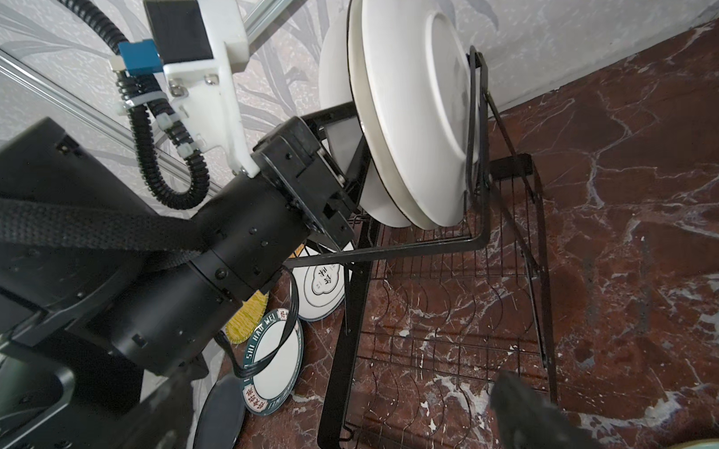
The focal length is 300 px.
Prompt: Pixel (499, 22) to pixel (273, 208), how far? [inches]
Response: 20.5 in

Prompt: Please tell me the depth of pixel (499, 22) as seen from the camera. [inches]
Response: 19.3 in

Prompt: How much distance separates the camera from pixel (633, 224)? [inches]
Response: 15.3 in

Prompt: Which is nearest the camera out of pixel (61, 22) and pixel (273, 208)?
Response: pixel (273, 208)

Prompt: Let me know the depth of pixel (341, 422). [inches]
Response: 18.8 in

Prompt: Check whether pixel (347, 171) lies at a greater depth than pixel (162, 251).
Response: yes

